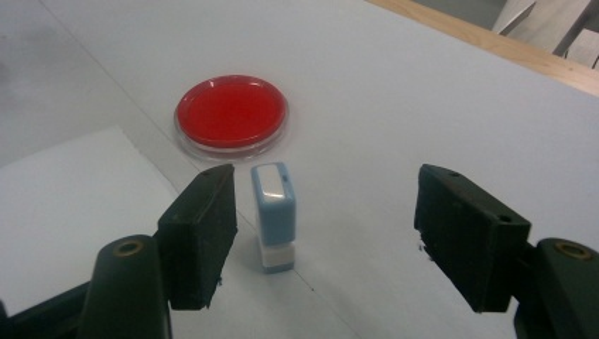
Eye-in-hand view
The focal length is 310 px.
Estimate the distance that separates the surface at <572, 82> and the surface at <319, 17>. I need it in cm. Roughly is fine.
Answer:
Around 27 centimeters
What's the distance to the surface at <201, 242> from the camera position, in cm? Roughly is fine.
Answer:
Around 7 centimeters
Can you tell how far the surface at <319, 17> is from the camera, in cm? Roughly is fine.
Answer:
Around 35 centimeters
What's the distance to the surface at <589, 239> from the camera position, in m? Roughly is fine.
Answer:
Around 0.18 meters
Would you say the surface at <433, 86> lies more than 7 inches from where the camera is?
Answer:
Yes
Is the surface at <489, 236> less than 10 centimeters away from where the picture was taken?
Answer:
Yes
